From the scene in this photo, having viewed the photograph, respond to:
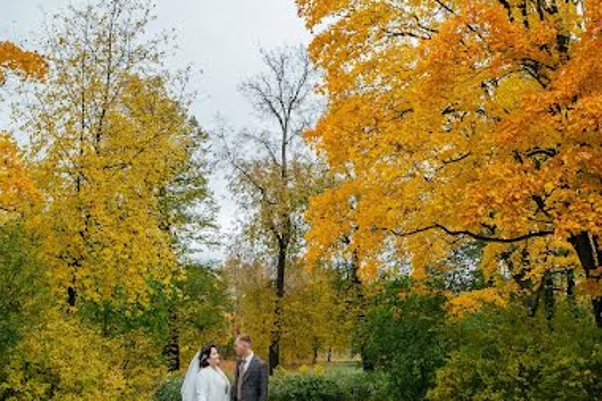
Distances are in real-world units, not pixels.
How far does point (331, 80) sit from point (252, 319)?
1904 centimetres

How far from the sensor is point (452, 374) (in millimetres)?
13931

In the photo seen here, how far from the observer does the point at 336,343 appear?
30.4 metres

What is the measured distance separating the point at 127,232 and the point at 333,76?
6.10 metres

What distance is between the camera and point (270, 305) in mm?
30002

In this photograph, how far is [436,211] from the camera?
13.1m

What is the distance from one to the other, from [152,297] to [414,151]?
10359mm

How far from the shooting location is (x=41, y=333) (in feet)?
40.9

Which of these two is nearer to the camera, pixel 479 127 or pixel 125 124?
pixel 479 127

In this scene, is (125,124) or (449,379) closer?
(449,379)

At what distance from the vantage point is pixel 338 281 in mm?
30073

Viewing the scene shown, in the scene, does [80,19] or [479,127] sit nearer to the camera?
[479,127]

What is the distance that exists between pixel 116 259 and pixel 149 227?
114 cm

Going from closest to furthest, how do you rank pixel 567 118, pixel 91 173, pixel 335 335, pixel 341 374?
pixel 567 118 → pixel 91 173 → pixel 341 374 → pixel 335 335

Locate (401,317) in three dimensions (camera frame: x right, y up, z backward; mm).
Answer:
(2019, -2410, -15355)

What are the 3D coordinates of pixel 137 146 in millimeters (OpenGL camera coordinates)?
(-4108, 1336, -17947)

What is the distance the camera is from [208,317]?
1229 inches

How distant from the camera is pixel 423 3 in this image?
1401 centimetres

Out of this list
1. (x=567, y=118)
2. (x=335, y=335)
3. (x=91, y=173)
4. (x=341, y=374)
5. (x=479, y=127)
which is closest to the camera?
(x=567, y=118)

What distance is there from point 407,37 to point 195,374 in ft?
28.1

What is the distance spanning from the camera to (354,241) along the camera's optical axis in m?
13.3

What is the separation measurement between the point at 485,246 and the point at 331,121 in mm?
5625

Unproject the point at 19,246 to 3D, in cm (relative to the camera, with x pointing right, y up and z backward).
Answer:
(-475, -78, -1200)
